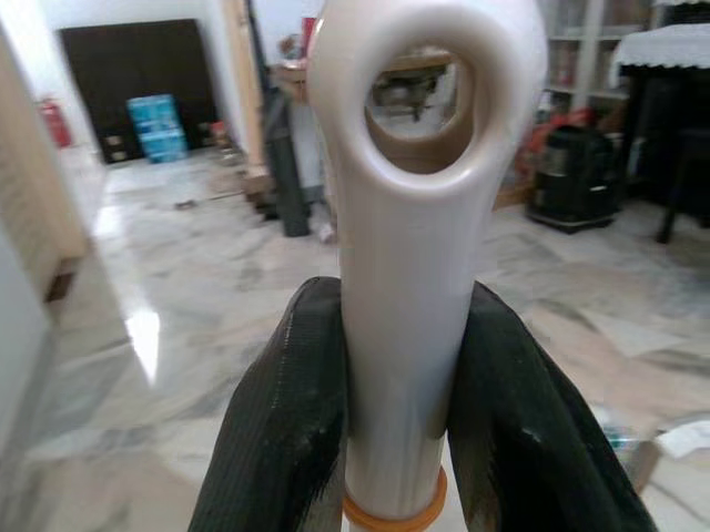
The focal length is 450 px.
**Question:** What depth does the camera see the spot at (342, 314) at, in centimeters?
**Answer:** 7.3 cm.

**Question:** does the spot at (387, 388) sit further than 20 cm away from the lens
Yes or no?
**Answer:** No.

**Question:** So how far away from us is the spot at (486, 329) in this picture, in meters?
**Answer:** 0.074 m.

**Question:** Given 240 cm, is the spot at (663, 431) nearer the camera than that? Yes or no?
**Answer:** Yes.

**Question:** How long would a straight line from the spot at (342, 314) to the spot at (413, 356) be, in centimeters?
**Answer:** 1.3 cm.

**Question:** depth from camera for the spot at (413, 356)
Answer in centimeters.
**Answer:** 6.9 cm.

